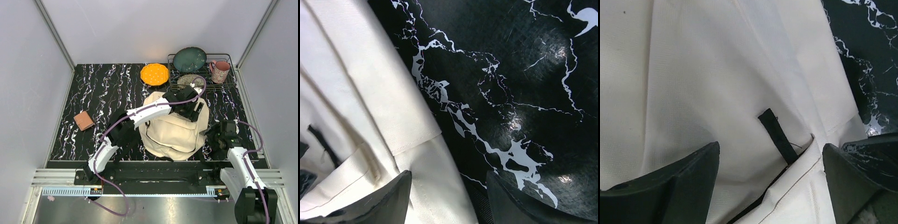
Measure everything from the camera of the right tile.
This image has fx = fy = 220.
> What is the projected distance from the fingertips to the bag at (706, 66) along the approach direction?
31 millimeters
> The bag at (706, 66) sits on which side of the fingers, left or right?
left
